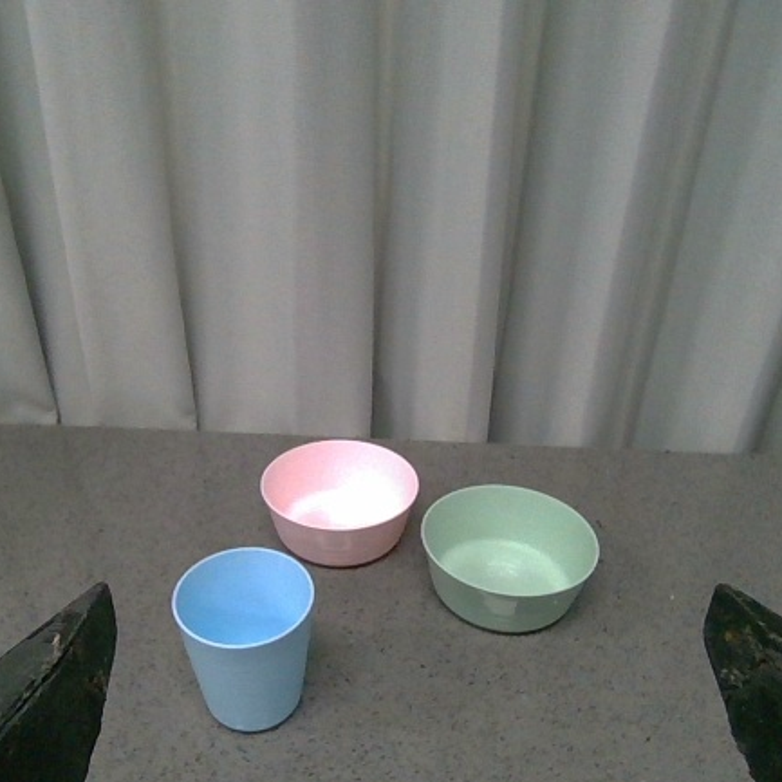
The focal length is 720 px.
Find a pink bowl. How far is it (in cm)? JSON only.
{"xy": [338, 495], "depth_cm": 61.0}
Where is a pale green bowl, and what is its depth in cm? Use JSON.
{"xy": [513, 551], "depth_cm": 54.4}
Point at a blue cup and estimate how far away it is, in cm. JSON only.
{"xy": [241, 604], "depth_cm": 44.3}
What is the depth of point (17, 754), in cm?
7.4
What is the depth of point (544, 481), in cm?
64.1
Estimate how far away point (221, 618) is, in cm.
43.7
